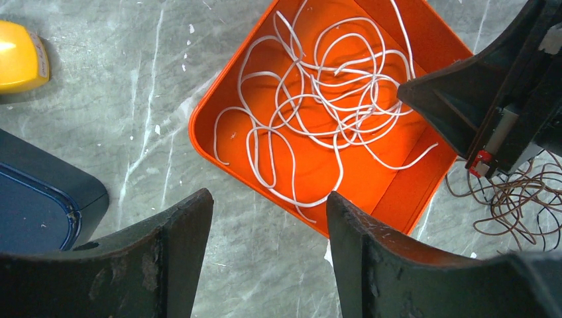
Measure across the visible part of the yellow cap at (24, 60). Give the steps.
True span ~ 3.9 cm
Edge pixels: (24, 28), (24, 90)
Span in pixels = 90 - 28 = 62 px
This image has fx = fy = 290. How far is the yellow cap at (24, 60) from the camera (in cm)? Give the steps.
Distance = focal length * true span / span in pixels = 290 * 3.9 / 62 = 18.2 cm
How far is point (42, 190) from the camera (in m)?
0.155
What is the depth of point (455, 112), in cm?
18.3
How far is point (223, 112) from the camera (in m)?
0.228
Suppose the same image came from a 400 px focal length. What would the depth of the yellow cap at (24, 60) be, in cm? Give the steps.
Distance = focal length * true span / span in pixels = 400 * 3.9 / 62 = 25.2 cm
